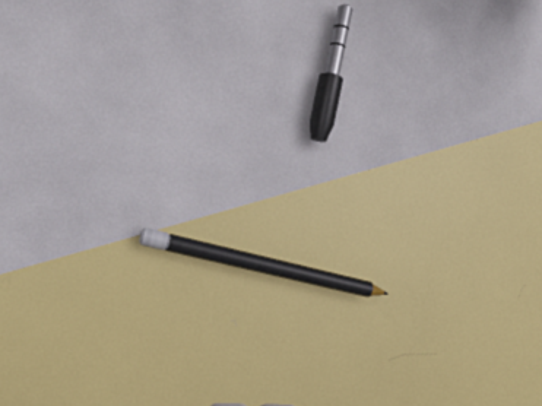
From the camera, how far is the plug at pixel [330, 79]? 23.7 centimeters
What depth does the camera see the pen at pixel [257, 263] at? 22.8 centimeters
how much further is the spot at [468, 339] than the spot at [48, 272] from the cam 5.5 centimeters
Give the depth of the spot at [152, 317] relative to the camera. 22.1 centimeters
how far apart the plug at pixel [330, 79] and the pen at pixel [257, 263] 8.0 centimeters
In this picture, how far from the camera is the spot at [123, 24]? 22.2 centimeters
